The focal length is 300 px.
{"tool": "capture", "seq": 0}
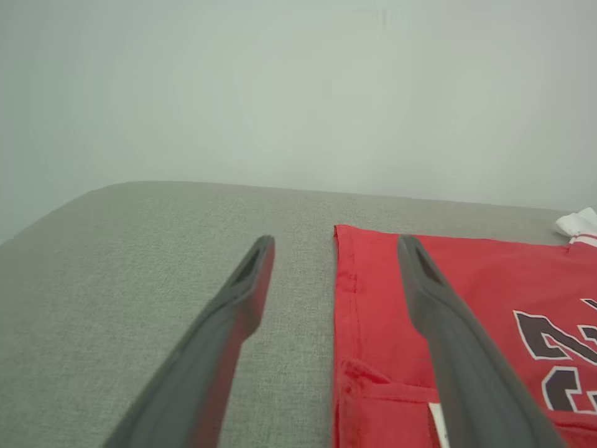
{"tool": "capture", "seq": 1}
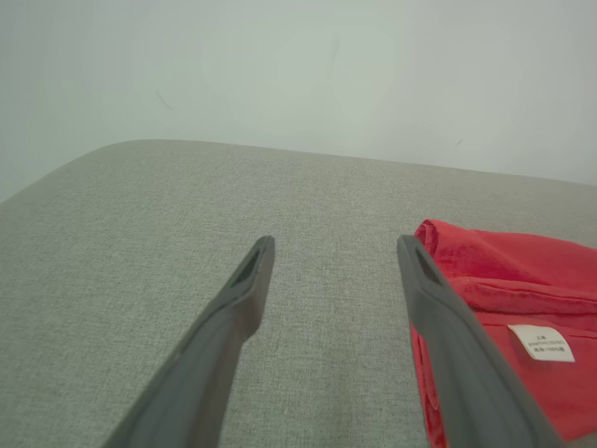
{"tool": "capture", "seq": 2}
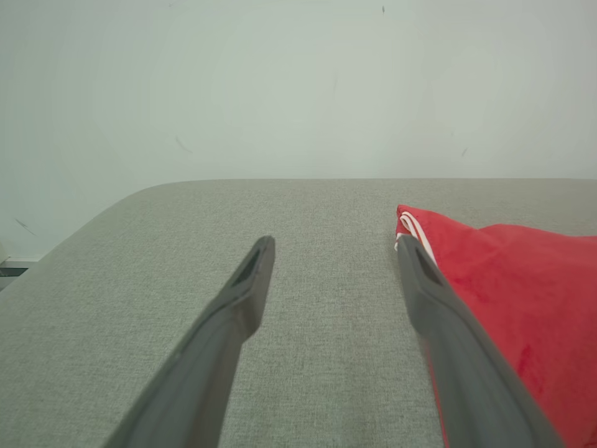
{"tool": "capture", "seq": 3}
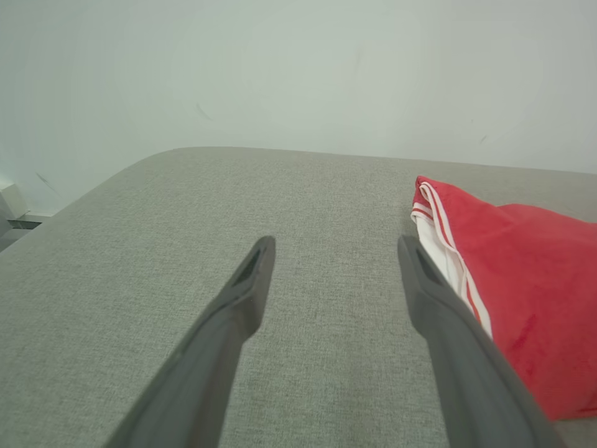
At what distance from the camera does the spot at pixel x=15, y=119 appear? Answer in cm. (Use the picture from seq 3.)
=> 72.2 cm.
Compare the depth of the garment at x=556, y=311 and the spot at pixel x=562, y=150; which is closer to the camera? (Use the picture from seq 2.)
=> The garment at x=556, y=311.
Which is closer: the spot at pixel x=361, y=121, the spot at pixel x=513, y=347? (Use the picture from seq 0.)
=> The spot at pixel x=513, y=347.
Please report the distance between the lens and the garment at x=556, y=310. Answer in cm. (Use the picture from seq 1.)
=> 19.2 cm.
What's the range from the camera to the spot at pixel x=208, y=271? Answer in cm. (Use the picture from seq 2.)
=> 28.8 cm.
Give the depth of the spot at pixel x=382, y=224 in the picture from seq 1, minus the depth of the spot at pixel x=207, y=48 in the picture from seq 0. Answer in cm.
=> -23.9 cm.
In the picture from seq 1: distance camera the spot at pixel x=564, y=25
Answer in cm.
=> 46.0 cm.
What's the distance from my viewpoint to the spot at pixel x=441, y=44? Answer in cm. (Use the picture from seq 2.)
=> 51.5 cm.
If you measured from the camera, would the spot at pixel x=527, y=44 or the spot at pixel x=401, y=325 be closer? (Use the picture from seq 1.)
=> The spot at pixel x=401, y=325.
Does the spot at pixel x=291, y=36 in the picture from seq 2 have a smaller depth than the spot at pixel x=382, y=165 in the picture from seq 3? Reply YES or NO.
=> NO.
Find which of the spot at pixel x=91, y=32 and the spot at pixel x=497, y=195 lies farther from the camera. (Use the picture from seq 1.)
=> The spot at pixel x=91, y=32.
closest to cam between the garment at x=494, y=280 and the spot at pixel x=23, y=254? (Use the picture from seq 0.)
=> The garment at x=494, y=280.
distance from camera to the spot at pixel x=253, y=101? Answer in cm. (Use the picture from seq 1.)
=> 58.5 cm.
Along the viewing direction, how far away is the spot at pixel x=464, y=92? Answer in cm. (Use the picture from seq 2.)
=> 54.6 cm.
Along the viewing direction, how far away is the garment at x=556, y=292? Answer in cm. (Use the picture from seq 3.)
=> 17.8 cm.
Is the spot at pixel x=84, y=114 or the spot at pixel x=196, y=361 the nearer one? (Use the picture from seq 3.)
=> The spot at pixel x=196, y=361.
